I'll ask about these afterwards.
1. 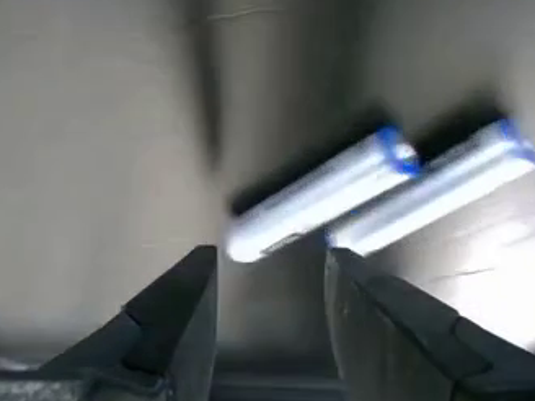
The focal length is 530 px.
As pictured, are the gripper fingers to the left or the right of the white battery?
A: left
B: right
A
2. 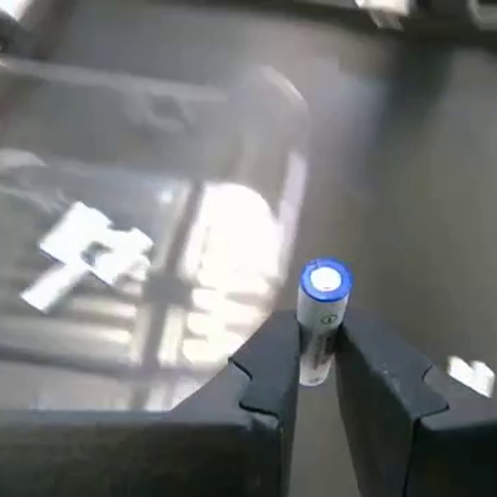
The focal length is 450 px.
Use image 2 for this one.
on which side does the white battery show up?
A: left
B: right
B
